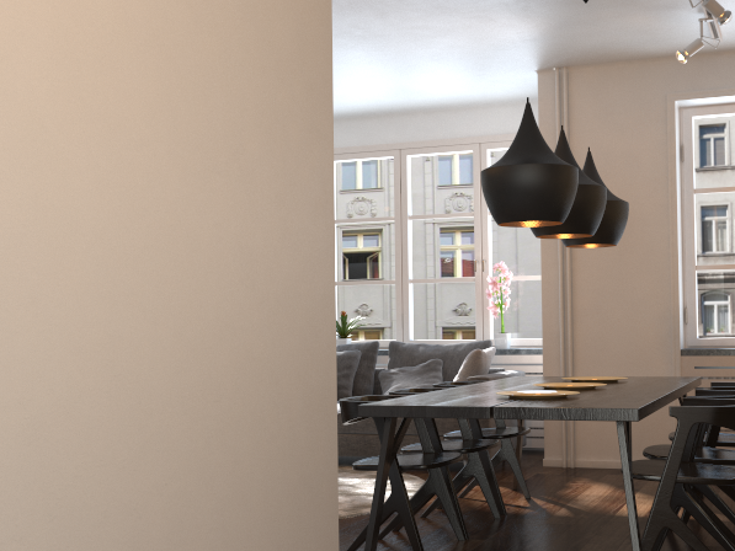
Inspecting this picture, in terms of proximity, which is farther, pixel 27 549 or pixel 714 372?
pixel 714 372

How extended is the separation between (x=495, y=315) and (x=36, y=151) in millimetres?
7079

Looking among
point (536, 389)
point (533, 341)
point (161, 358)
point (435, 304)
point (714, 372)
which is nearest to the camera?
point (161, 358)

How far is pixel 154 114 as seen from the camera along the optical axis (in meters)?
1.96

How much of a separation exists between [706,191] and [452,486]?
11.4 ft

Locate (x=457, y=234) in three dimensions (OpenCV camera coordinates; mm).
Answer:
(5376, -2457, 65044)

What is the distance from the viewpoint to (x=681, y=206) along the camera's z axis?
297 inches

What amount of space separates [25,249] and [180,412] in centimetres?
50

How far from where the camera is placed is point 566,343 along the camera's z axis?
7547 mm

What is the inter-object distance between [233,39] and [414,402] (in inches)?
93.7

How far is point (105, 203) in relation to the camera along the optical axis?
1810 mm

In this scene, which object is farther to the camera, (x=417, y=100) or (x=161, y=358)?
(x=417, y=100)

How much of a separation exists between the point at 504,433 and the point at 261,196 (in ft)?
12.2

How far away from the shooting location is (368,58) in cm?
731

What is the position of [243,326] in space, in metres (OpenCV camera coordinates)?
(-0.25, 0.10, 2.23)

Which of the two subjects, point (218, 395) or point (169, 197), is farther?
point (218, 395)

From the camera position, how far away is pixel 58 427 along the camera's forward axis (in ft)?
5.50

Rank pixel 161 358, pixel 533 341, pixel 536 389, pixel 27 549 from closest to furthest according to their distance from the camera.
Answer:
pixel 27 549
pixel 161 358
pixel 536 389
pixel 533 341

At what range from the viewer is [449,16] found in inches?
250

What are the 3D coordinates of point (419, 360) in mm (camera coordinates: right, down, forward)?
(392, 648, 8223)

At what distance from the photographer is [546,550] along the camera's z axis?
4710 mm

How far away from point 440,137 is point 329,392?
6542mm

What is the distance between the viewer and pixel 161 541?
1.93m
